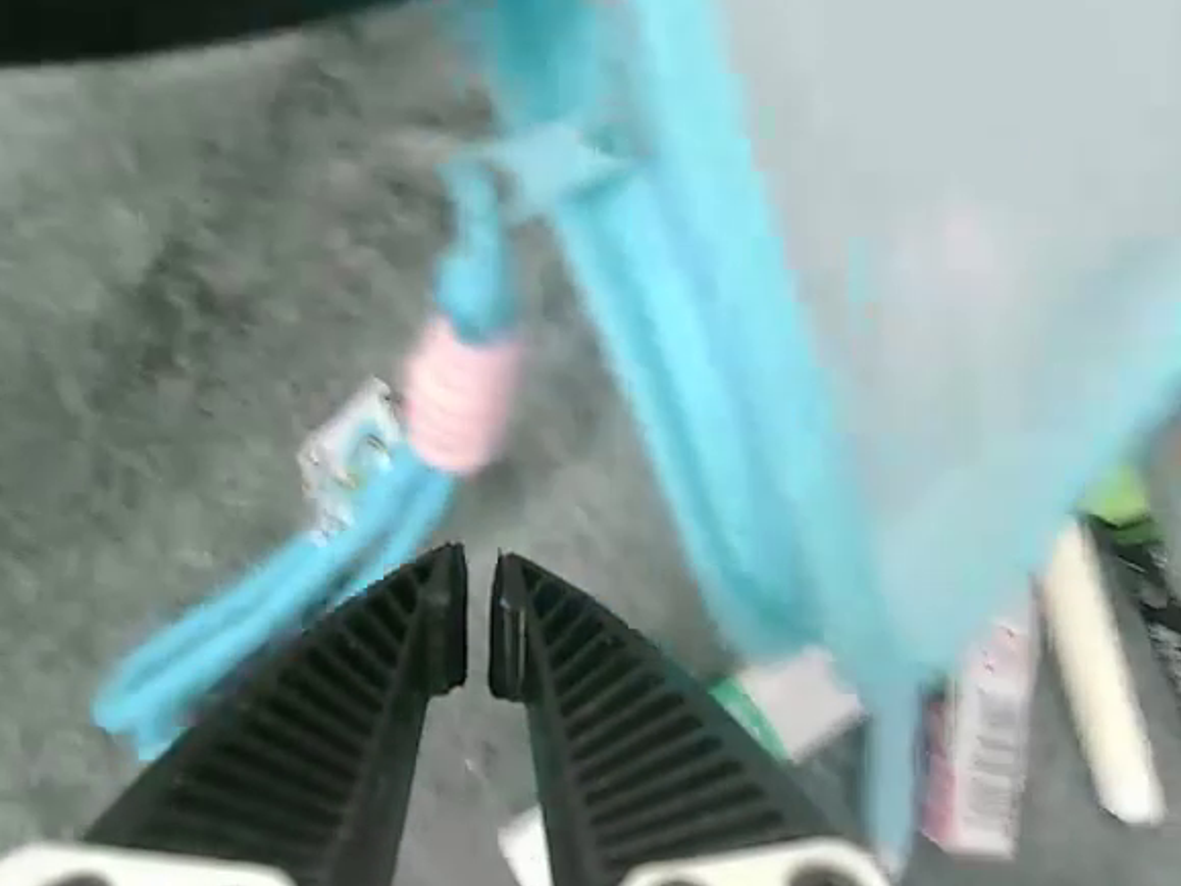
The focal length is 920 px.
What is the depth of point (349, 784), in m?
0.088
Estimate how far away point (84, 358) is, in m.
0.187
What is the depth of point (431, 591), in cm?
12.0
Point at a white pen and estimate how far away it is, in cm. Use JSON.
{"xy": [1102, 678], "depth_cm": 20.8}
